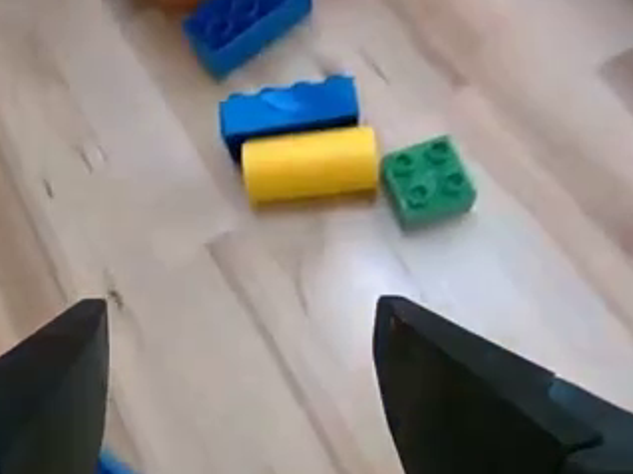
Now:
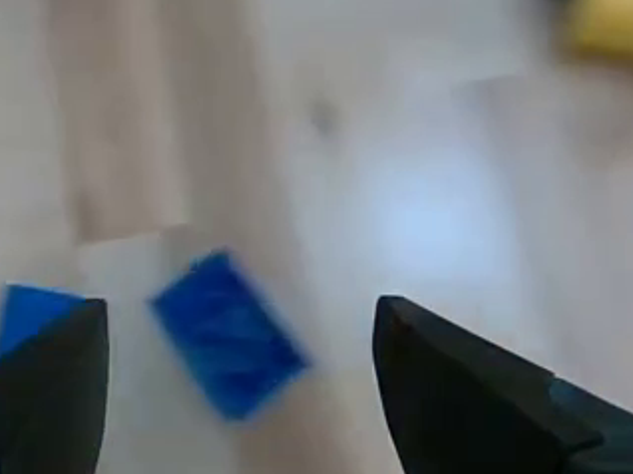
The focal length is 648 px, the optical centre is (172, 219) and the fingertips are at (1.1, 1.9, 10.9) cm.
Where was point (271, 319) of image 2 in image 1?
[103, 461]
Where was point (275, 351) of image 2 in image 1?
out of view
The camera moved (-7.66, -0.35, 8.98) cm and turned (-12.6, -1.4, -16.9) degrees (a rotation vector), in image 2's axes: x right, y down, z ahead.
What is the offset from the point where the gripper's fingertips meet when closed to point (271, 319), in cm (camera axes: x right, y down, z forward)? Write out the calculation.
In image 1: (103, 461)
Lens distortion: small
Without the rotation = (103, 461) rotated by (12.6, 1.4, 16.9) degrees = (78, 284)
Parallax in x = 78 - 271 = -193 px
Pixels from centre = 78 - 172 = -94 px
Depth = (focal length * move right - pixels from centre * move ahead) / parallax = (648 * (-7.66) - (-94) * 8.98) / (-193) = (-4963.68 - (-844.12)) / (-193) = -4119.56 / (-193) = 21.3 cm
Right of the camera = (x - centre x) * depth / focal length = (271 - 172) * 21.3 / 648 = 3.3 cm
Down from the camera = (y - centre y) * depth / focal length = (319 - 219) * 21.3 / 648 = 3.3 cm
Offset = (right, down, depth) - fingertips = (3.3, 3.3, 21.3) - (1.1, 1.9, 10.9) = (2.2, 1.4, 10.4) cm
Would closing now pinch that exact spot? no
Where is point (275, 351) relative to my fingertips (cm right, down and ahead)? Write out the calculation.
In image 1: out of view, so can't triangulate
Depth: about 20.5 cm
Right of the camera = (x - centre x) * depth / focal length = (275 - 172) * 20.5 / 648 = 3.3 cm
Down from the camera = (y - centre y) * depth / focal length = (351 - 219) * 20.5 / 648 = 4.2 cm
Offset = (right, down, depth) - fingertips = (3.3, 4.2, 20.5) - (1.1, 1.9, 10.9) = (2.2, 2.3, 9.6) cm
Would closing now pinch that exact spot? no
